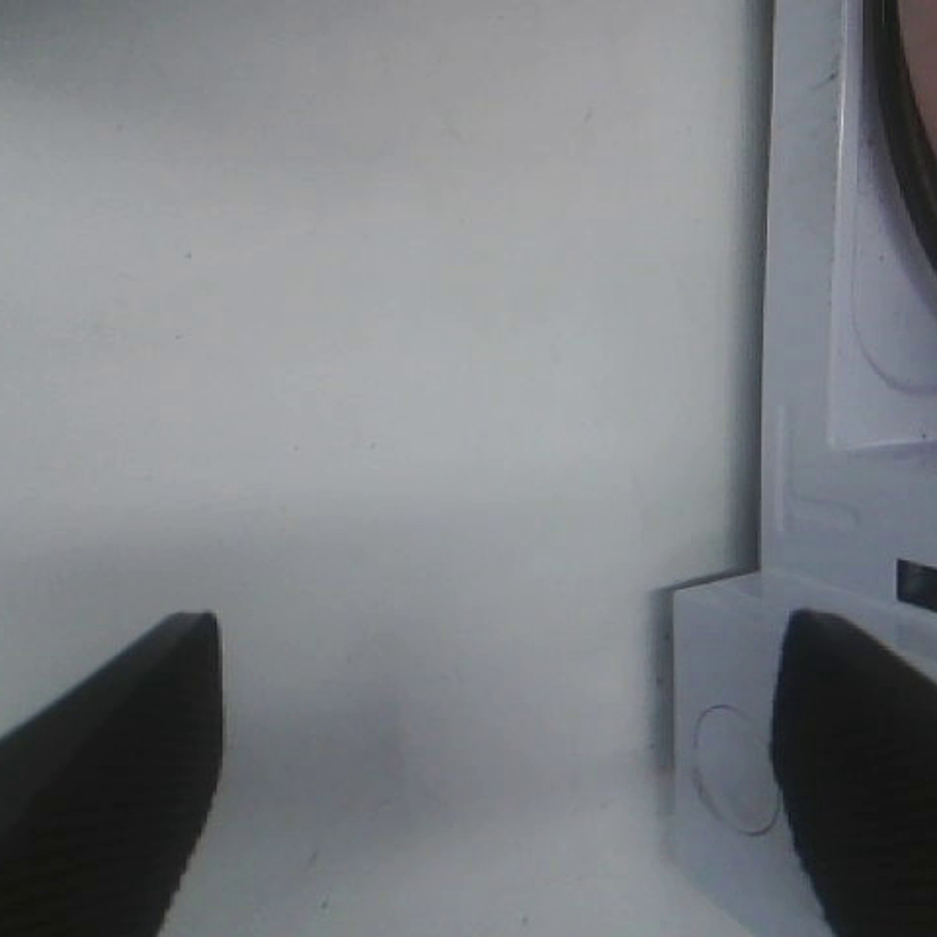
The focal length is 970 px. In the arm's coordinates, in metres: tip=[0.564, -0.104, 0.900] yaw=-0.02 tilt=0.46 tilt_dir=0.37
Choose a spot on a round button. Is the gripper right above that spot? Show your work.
Round button: at (734, 781)
Spot straight below the gripper: (242, 444)
Error right in the image ≈ 0.126 m
Error up in the image ≈ -0.098 m
Image right, in the arm's axes = (cos(yaw), sin(yaw)) = (cos(-0.02), sin(-0.02)) = (1.000, -0.020)
Image up, in the arm's axes = (-sin(yaw), cos(yaw)) = (0.020, 1.000)
Move = error right * image right + error up * image up = 0.126 * (1.000, -0.020) + (-0.098) * (0.020, 1.000) = (0.124, -0.101) m
Goal = tip + move = (0.564, -0.104) + (0.124, -0.101) = (0.688, -0.205) m
Length of the move = sqrt(0.124^2 + (-0.101)^2) = 0.160 m
Lined up (within 0.02 m)? 0.160 >= 0.02, so no
